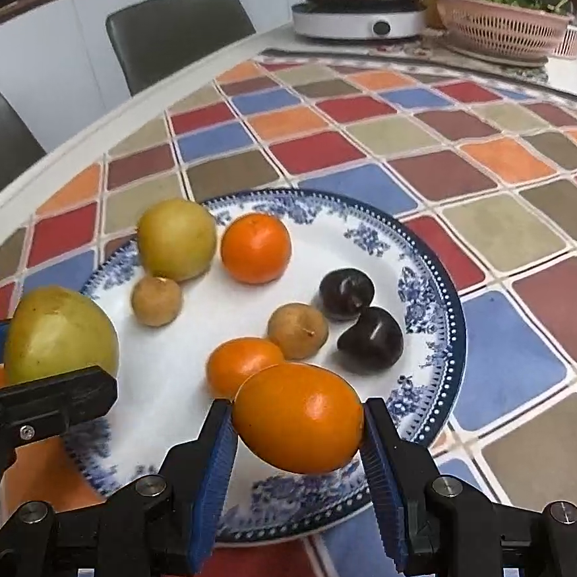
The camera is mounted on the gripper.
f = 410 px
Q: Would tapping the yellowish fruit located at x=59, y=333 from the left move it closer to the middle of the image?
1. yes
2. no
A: 1.
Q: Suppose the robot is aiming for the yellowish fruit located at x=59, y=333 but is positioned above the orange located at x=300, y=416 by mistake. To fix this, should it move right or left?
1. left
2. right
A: 1.
